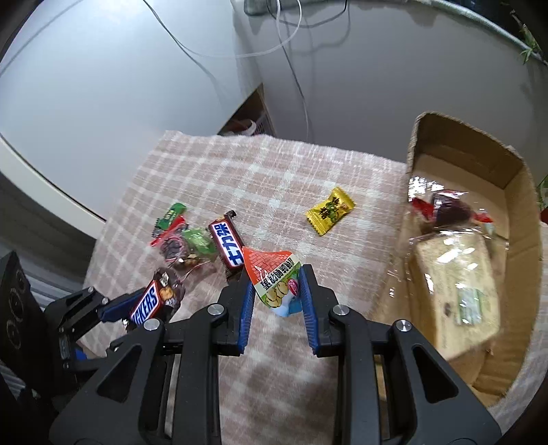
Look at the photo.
Pixel (130, 250) is how far from the camera, in cm? Just the number.
25.7
Range to pixel (286, 355), in cm? Just the number.
15.7
Which is further into the scene, pixel (260, 112) or pixel (446, 193)?
pixel (260, 112)
how far away is pixel (129, 84) from the camera in this shot
(Unit: cm) Just the number.
26.3
If I'm looking through this camera, how far away is pixel (164, 106), in cm? Just the number.
35.8
what is distance of pixel (433, 122) to the camera
(Unit: cm) Just the number.
16.5
I'm wondering how far pixel (286, 355) is from pixel (130, 250). (Unit: cm) Just the number.
25.6
Estimate the distance that separates pixel (446, 193) and pixel (433, 122). (Unit: cm) Just the number.
9.1
